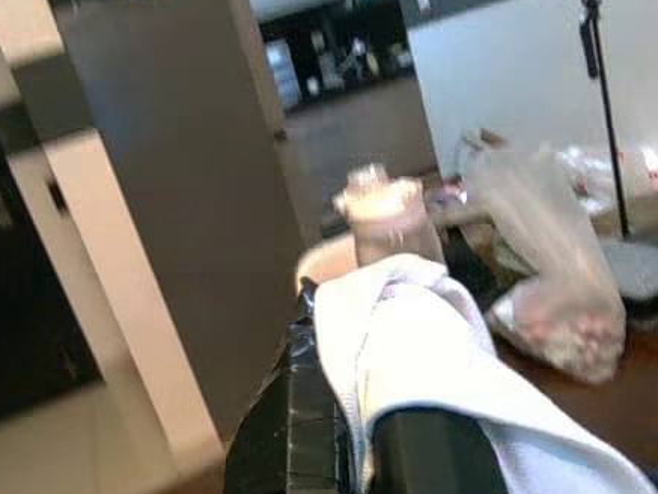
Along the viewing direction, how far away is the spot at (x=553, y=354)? The camera is 0.620 meters from the spot at (x=553, y=354).
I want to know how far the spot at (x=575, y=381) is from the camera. Close to 0.609 meters.
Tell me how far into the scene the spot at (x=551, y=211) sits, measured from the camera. Roughly 0.636 meters.
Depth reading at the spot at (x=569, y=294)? I'd say 0.637 meters.
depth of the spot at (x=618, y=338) I'd say 0.611 meters.
